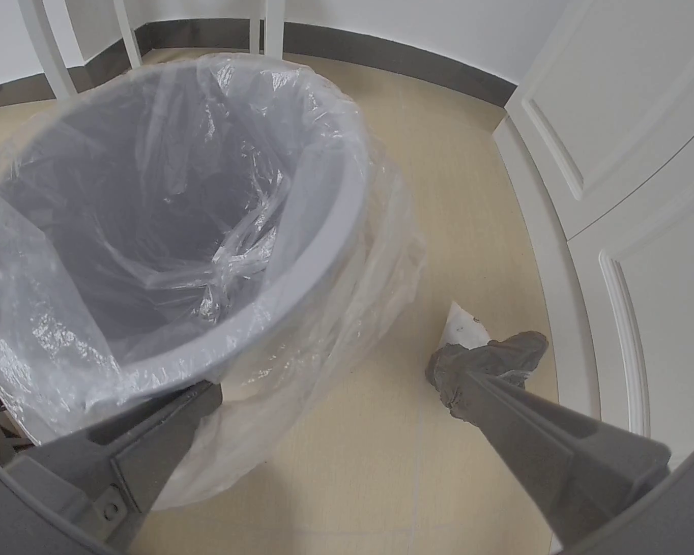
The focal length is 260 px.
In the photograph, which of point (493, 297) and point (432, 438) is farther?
point (493, 297)

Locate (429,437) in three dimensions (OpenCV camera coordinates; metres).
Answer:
(0.104, 0.204, 0.305)

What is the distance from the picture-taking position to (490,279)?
1.362 feet

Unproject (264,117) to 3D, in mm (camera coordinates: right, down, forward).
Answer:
(-57, -109, 157)

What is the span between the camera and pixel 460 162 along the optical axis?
518 mm

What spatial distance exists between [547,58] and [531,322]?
1.756ft

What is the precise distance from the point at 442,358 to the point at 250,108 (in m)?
0.31

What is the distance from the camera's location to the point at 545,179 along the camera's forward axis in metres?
0.41

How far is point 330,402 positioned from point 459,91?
2.905ft

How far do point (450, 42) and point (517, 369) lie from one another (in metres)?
0.81

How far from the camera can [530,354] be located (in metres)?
0.19

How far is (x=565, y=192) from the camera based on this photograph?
1.201 feet

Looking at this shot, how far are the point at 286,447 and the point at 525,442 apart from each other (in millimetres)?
284

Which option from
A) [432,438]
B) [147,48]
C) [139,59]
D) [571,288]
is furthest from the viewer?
[147,48]

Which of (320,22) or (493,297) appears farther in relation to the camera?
(320,22)

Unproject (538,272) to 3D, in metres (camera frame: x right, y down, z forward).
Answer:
(0.365, -0.001, 0.443)

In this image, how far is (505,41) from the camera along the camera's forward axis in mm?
498

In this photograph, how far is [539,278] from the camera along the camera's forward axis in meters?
0.44

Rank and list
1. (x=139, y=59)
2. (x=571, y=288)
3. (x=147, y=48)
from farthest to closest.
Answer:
(x=147, y=48) > (x=139, y=59) > (x=571, y=288)

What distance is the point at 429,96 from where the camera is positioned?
0.61m

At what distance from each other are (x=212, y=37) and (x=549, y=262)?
101.5 cm

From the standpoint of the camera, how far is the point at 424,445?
0.30 m
